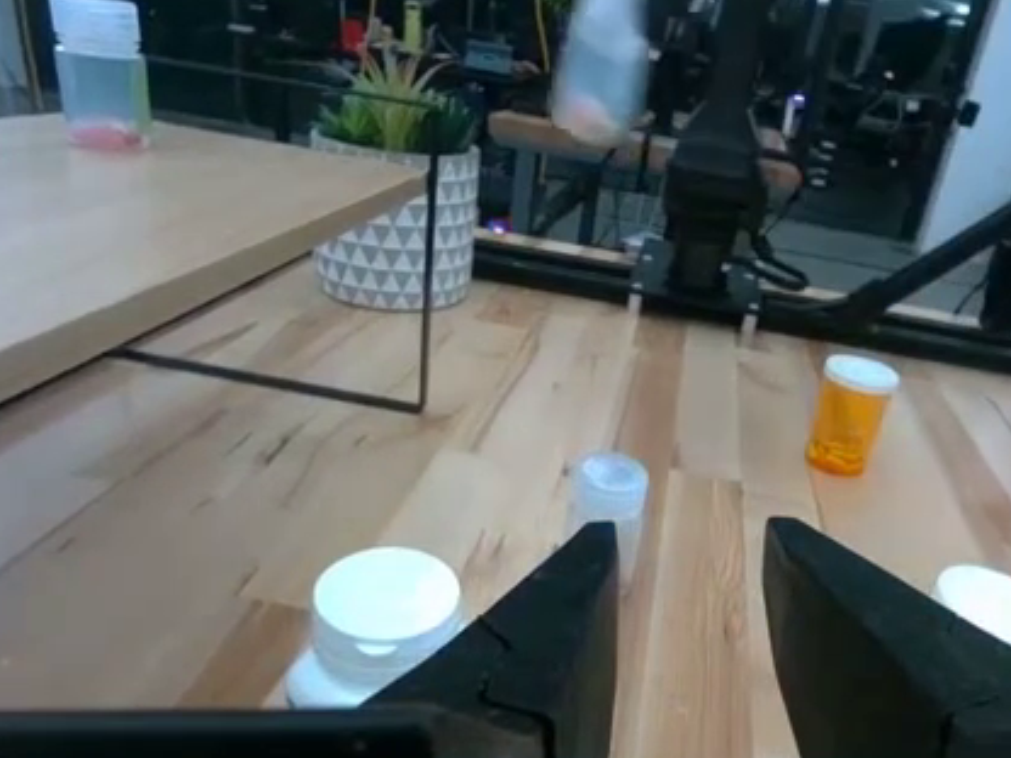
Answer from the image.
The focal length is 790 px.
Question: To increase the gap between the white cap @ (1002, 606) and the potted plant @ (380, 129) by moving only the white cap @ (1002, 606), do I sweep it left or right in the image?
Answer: right

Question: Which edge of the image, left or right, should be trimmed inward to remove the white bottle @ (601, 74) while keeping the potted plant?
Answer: right

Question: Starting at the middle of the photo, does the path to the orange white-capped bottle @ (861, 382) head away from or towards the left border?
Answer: away from

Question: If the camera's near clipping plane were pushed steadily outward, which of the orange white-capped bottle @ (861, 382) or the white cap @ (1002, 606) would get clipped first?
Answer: the white cap

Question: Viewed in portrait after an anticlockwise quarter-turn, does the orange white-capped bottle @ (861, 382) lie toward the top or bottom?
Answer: top

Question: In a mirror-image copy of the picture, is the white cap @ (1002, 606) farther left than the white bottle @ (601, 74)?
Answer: yes

